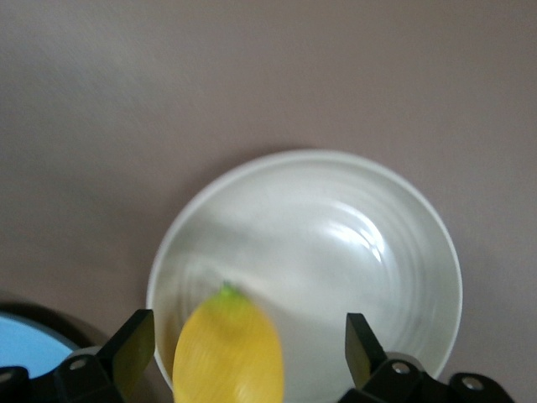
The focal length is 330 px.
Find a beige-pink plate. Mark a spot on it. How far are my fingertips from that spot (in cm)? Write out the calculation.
Where the fingertips would meet: at (250, 328), depth: about 16.4 cm
Beige-pink plate: at (336, 235), depth: about 21.3 cm
Forward = object depth - fingertip depth = 21.3 - 16.4 = 4.9 cm
Right of the fingertips: about 5.3 cm
Down from the fingertips: about -4.2 cm
Distance = sqrt(forward^2 + right^2 + down^2) = sqrt(4.9^2 + 5.3^2 + (-4.2)^2) = 8.4 cm
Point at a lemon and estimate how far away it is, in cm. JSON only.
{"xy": [229, 352], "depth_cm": 17.0}
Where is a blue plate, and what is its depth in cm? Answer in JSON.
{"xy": [26, 344], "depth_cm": 20.6}
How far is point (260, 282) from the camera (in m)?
0.214
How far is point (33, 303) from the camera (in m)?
0.212
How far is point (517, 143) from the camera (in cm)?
22.1
